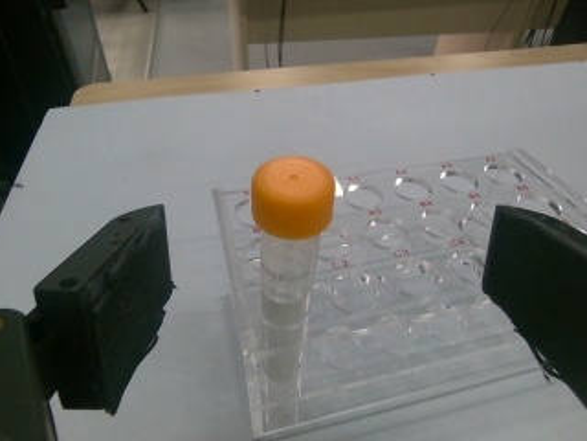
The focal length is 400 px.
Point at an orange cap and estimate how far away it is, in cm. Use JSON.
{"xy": [292, 182], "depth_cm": 9.7}
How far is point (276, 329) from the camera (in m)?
0.124
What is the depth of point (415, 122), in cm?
36.6
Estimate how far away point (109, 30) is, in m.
2.679
